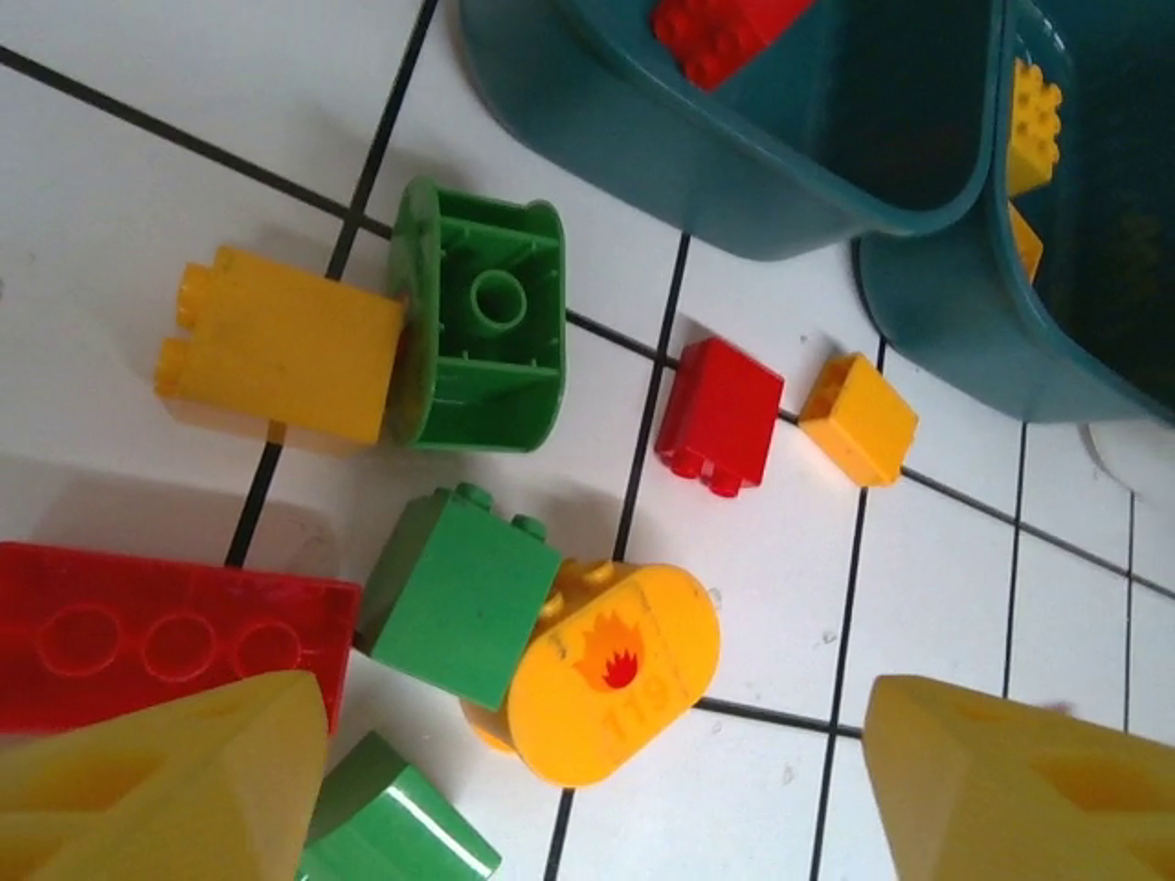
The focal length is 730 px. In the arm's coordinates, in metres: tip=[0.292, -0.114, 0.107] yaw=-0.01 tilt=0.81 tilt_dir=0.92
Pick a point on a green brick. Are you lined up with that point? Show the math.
Green brick: pixel (459, 582)
Where the gripper would land if lowered straight down: (421, 653)
Offset right in the image ≈ 0.008 m
Offset up in the image ≈ 0.014 m
Image right, in the arm's axes = (cos(yaw), sin(yaw)) = (cos(-0.01), sin(-0.01)) = (1.000, -0.010)
Image up, in the arm's axes = (-sin(yaw), cos(yaw)) = (0.010, 1.000)
Move = offset right × image right + offset up × image up = 0.008 × (1.000, -0.010) + 0.014 × (0.010, 1.000) = (0.008, 0.014) m
Target = tip + move = (0.292, -0.114) + (0.008, 0.014) = (0.300, -0.100) m
Distance to move = √(0.008² + 0.014²) = 0.016 m
Lined up (within 0.02 m)? 0.016 < 0.02, so yes
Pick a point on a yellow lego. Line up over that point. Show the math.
Yellow lego: pixel (858, 421)
Where the gripper would land if lowered straight down: (421, 653)
Offset right in the image ≈ 0.158 m
Offset up in the image ≈ 0.067 m
Image right, in the arm's axes = (cos(yaw), sin(yaw)) = (cos(-0.01), sin(-0.01)) = (1.000, -0.010)
Image up, in the arm's axes = (-sin(yaw), cos(yaw)) = (0.010, 1.000)
Move = offset right × image right + offset up × image up = 0.158 × (1.000, -0.010) + 0.067 × (0.010, 1.000) = (0.159, 0.065) m
Target = tip + move = (0.292, -0.114) + (0.159, 0.065) = (0.451, -0.049) m
Distance to move = √(0.159² + 0.065²) = 0.172 m
Lined up already (within 0.02 m)? 0.172 ≥ 0.02, so no
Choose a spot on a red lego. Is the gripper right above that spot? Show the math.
Red lego: pixel (724, 399)
Where the gripper would land if lowered straight down: (421, 653)
Offset right in the image ≈ 0.097 m
Offset up in the image ≈ 0.068 m
Image right, in the arm's axes = (cos(yaw), sin(yaw)) = (cos(-0.01), sin(-0.01)) = (1.000, -0.010)
Image up, in the arm's axes = (-sin(yaw), cos(yaw)) = (0.010, 1.000)
Move = offset right × image right + offset up × image up = 0.097 × (1.000, -0.010) + 0.068 × (0.010, 1.000) = (0.098, 0.067) m
Target = tip + move = (0.292, -0.114) + (0.098, 0.067) = (0.390, -0.047) m
Distance to move = √(0.098² + 0.067²) = 0.119 m
Lined up (within 0.02 m)? 0.119 ≥ 0.02, so no
